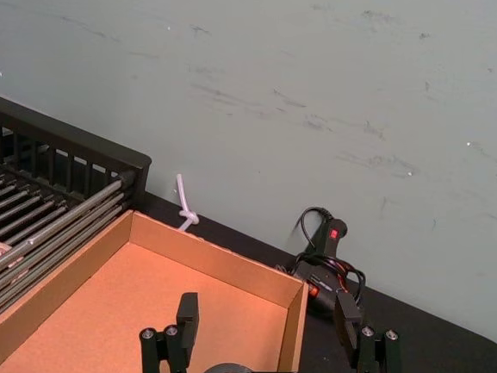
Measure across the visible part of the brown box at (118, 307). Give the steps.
Real size ≈ 22.7 cm
Endpoints: (10, 307), (305, 307)
Size in the image = 305 - 10 = 295 px
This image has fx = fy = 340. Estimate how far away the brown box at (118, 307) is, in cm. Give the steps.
Distance from the camera = focal length * real size / size in the image = 340 * 22.7 / 295 = 26.2 cm
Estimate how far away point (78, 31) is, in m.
0.41
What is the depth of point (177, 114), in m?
0.42
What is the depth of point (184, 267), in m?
0.36
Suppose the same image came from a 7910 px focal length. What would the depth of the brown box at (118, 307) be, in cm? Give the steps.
Distance from the camera = focal length * real size / size in the image = 7910 * 22.7 / 295 = 608.7 cm
